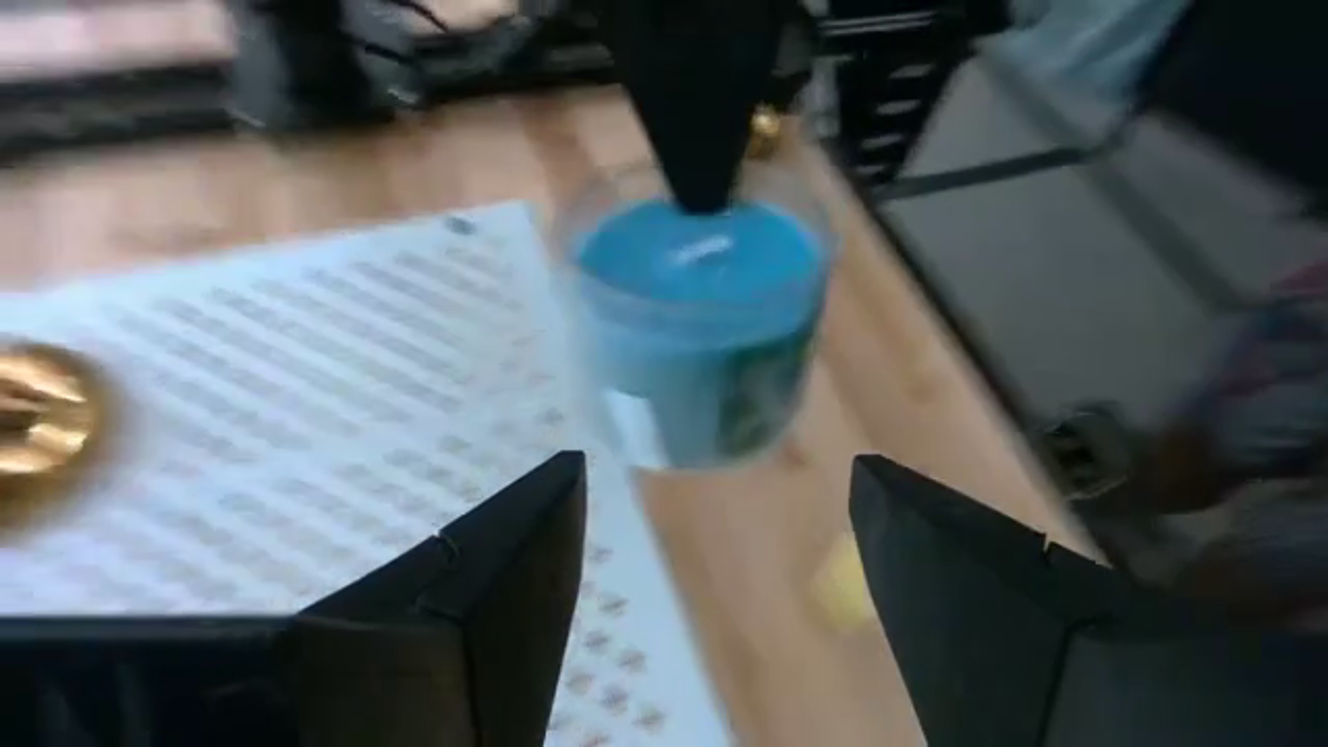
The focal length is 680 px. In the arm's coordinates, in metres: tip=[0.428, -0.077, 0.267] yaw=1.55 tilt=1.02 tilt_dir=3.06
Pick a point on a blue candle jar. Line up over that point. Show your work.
Blue candle jar: at (735, 291)
Spot straight below the gripper: (673, 668)
Gap right in the image ≈ 0.000 m
Gap up in the image ≈ 0.036 m
Image right, in the arm's axes = (cos(yaw), sin(yaw)) = (cos(1.55), sin(1.55)) = (0.021, 1.000)
Image up, in the arm's axes = (-sin(yaw), cos(yaw)) = (-1.000, 0.021)
Move = gap right × image right + gap up × image up = 0.000 × (0.021, 1.000) + 0.036 × (-1.000, 0.021) = (-0.036, 0.001) m
Target = tip + move = (0.428, -0.077) + (-0.036, 0.001) = (0.392, -0.076) m
Distance to move = √((-0.036)² + 0.001²) = 0.036 m
Lined up to begin with (within 0.02 m)? 0.036 ≥ 0.02, so no
